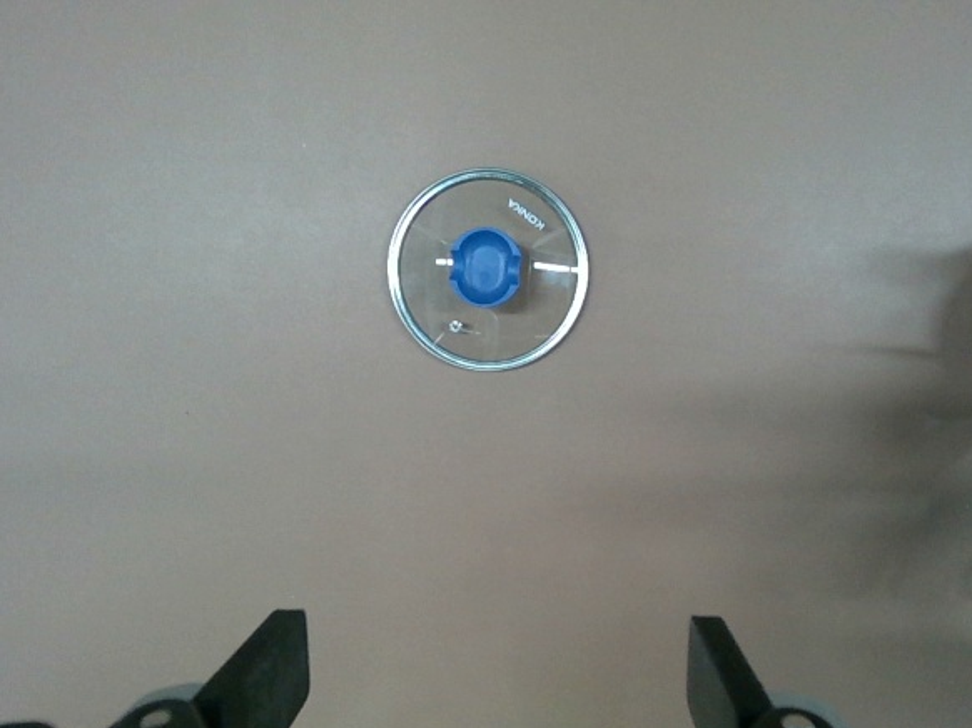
Q1. Compared with the jaws, is the blue knob near (485, 276) on the left or the right?
A: left B: right
A1. A

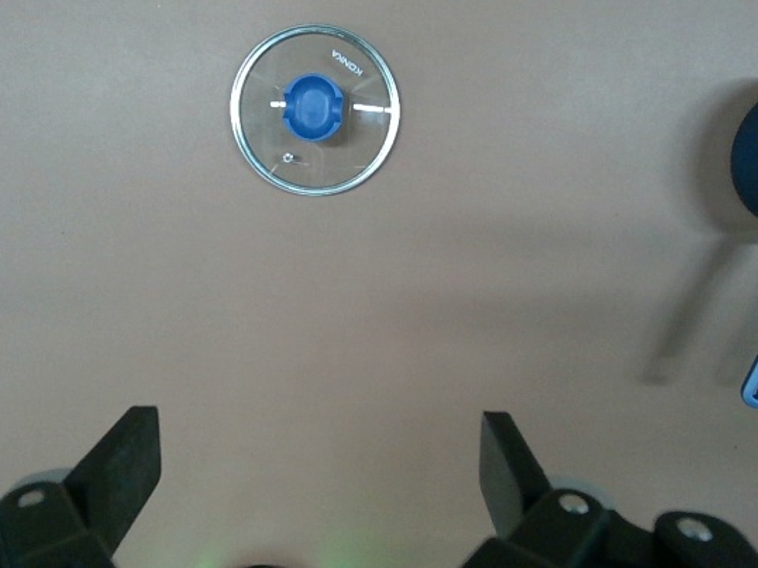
Q2. Compared with the jaws, is the blue knob near (314, 99) on the left or the right?
A: left B: right
A2. A

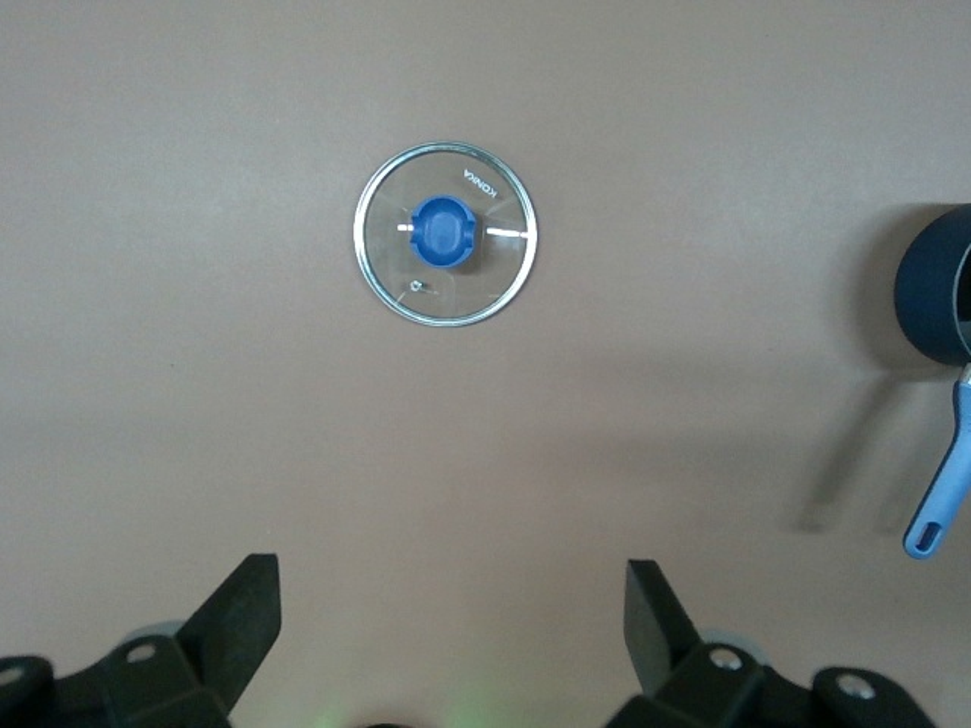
Q3. Compared with the jaws, is the blue knob near (443, 220) on the left or the right?
A: right B: left
A3. B

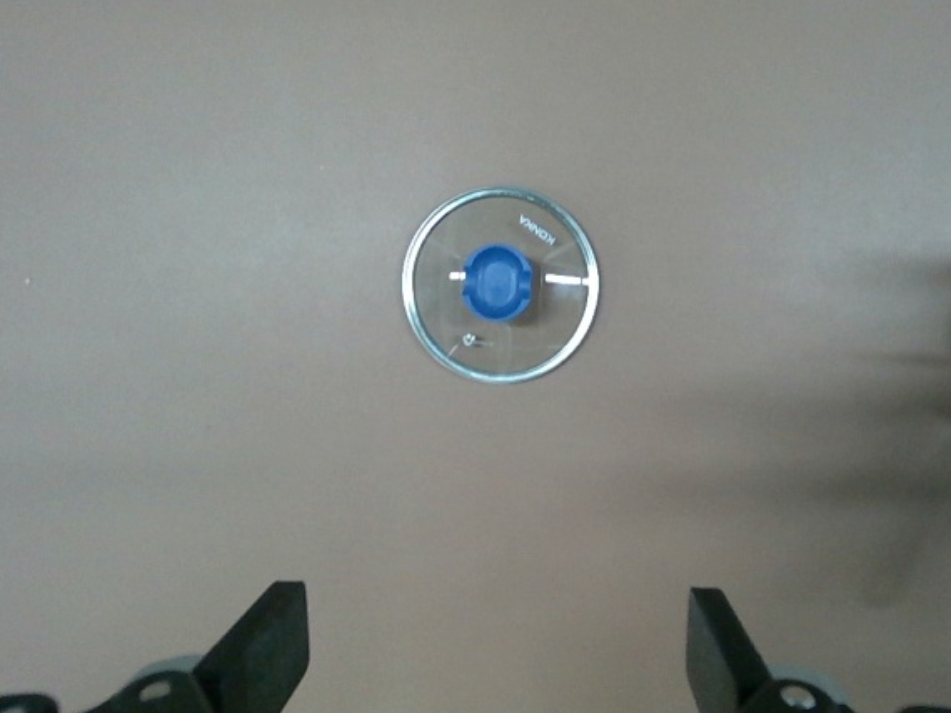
Q4. Compared with the jaws, is the blue knob near (498, 273) on the left or the right?
A: right B: left
A4. B

